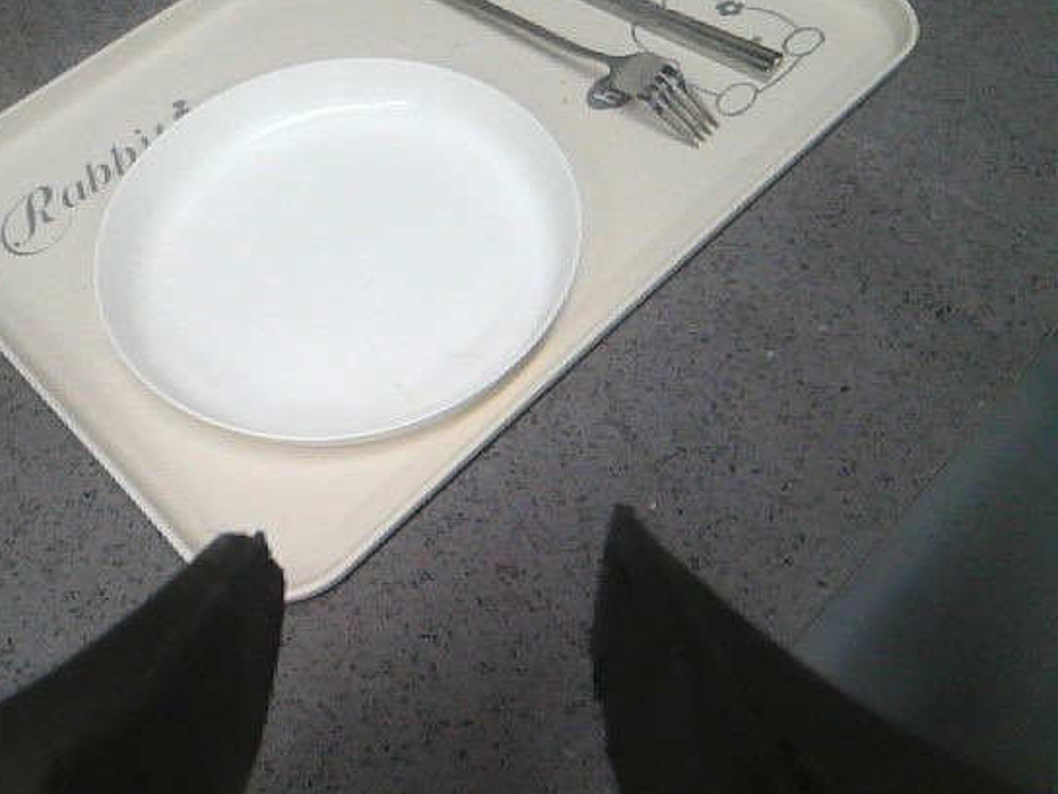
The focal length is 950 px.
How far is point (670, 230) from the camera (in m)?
0.370
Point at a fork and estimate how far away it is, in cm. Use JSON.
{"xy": [645, 78], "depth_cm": 40.4}
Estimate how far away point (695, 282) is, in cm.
35.7
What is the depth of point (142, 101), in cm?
43.5
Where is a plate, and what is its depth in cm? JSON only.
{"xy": [340, 249], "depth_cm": 37.6}
